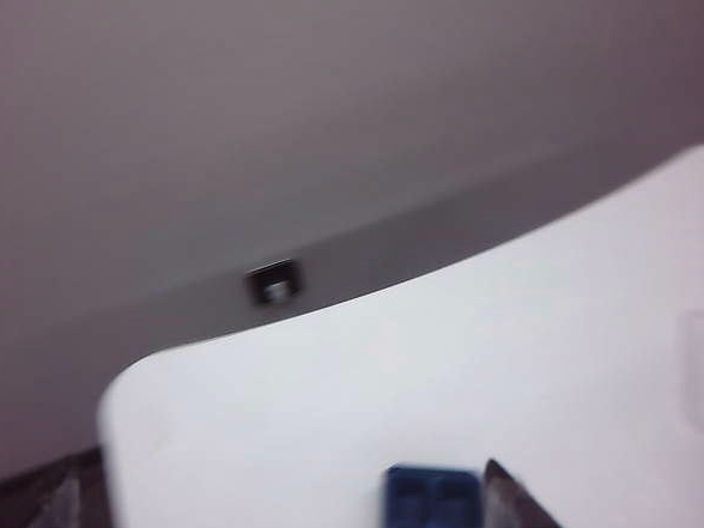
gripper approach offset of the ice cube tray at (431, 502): 7 in.
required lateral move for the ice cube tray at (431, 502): Right.
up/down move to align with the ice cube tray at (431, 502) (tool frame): Down 9 in.
